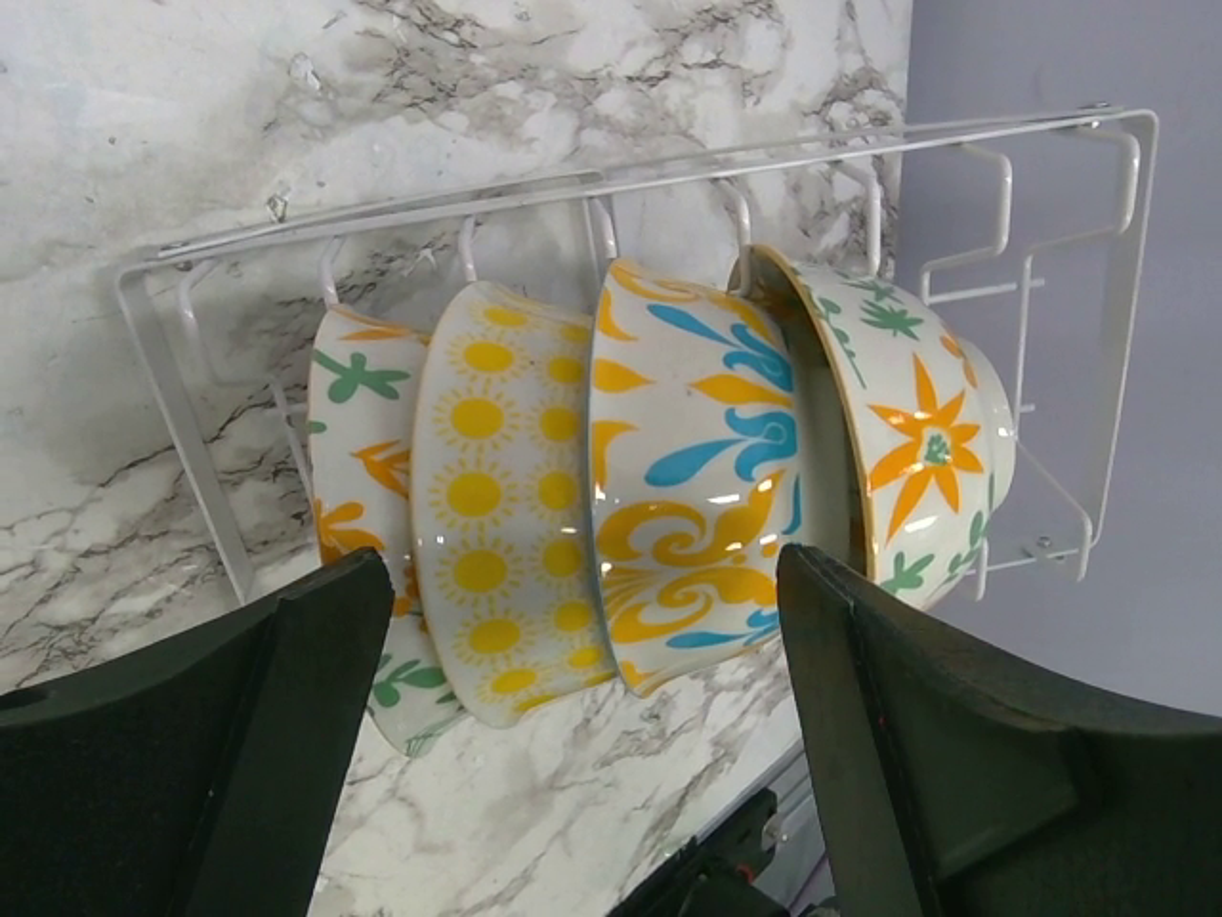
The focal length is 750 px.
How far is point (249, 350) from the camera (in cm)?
24.7
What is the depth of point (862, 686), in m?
0.101
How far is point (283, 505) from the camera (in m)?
0.265
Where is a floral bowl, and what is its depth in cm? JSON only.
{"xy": [694, 428], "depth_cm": 15.7}
